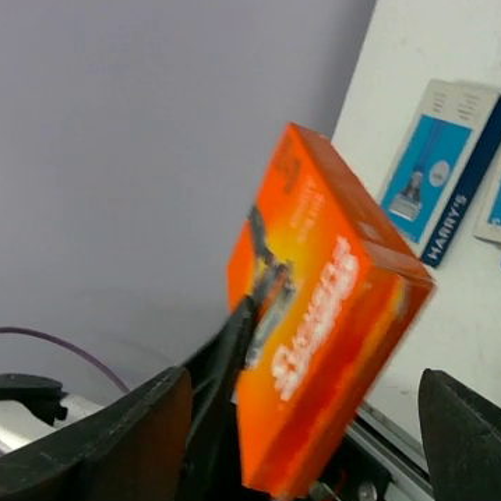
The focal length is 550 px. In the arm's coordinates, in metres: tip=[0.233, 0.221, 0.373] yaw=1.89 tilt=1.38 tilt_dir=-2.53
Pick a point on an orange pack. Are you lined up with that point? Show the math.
Orange pack: pixel (338, 283)
Going straight down, the gripper lands: right of the picture
Gap right in the picture ≈ -0.005 m
Gap up in the picture ≈ 0.030 m
Picture right, in the arm's axes = (cos(yaw), sin(yaw)) = (cos(1.89), sin(1.89)) = (-0.314, 0.949)
Picture up, in the arm's axes = (-sin(yaw), cos(yaw)) = (-0.949, -0.314)
Move = gap right × picture right + gap up × picture up = -0.005 × (-0.314, 0.949) + 0.030 × (-0.949, -0.314) = (-0.027, -0.014) m
New position = tip + move = (0.233, 0.221) + (-0.027, -0.014) = (0.206, 0.207) m
Length of the move = √((-0.027)² + (-0.014)²) = 0.030 m
Lined up (within 0.02 m)? 0.030 ≥ 0.02, so no
